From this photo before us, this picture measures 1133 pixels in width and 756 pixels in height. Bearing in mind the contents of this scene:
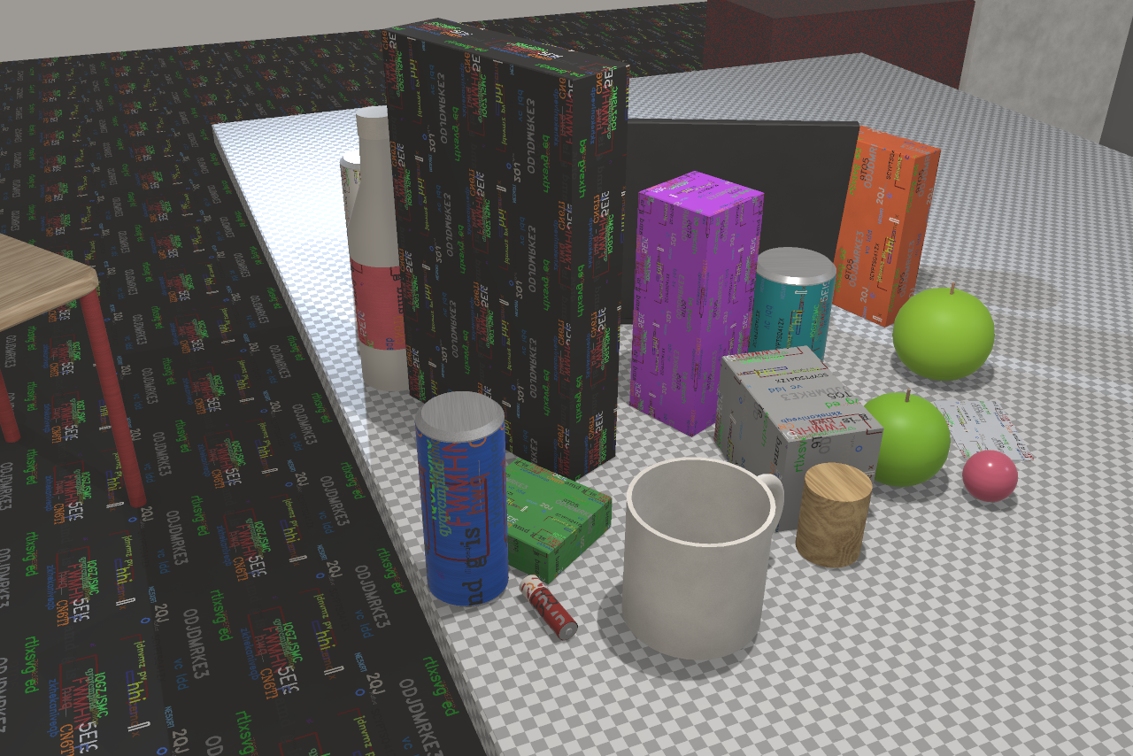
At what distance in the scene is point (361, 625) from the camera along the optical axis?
1704 mm

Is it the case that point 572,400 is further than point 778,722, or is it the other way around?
point 572,400

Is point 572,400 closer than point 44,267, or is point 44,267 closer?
point 572,400

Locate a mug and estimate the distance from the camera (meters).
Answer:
(694,578), 0.618 meters

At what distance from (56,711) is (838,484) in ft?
4.278

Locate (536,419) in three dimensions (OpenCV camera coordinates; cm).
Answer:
(-2.2, 3.0, 79.7)

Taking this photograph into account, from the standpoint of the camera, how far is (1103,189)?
52.81 inches

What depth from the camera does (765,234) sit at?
95.3 cm

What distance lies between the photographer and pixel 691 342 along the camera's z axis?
0.818m

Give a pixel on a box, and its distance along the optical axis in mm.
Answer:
(691,294), 801 mm

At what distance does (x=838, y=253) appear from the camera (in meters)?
1.034

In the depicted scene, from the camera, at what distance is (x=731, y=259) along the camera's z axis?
80.3 centimetres

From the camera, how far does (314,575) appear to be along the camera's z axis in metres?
1.804

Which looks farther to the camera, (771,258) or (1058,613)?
(771,258)

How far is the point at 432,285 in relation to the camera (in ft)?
2.711

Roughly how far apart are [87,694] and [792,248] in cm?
126.2

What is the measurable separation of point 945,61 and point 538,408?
2.165 m

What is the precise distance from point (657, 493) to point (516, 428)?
0.554 ft

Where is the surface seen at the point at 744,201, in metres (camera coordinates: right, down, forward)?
(0.130, -0.129, 0.787)
